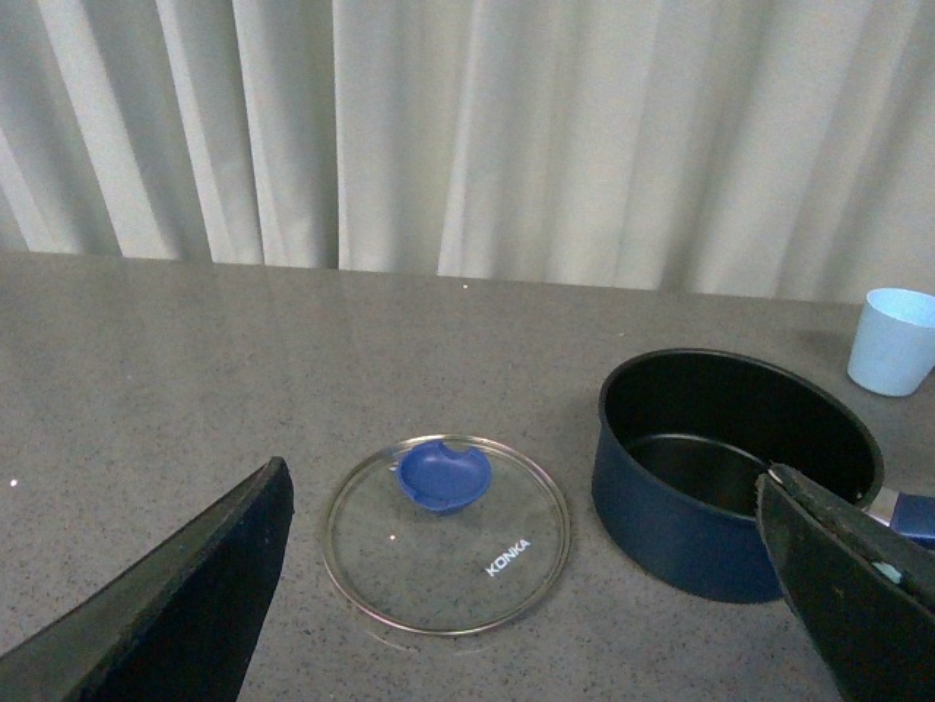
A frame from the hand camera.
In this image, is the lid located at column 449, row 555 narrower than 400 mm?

yes

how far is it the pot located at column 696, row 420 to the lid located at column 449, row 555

roughly 232 mm

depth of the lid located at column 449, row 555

roughly 381 mm

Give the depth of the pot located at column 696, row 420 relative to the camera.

roughly 472 mm

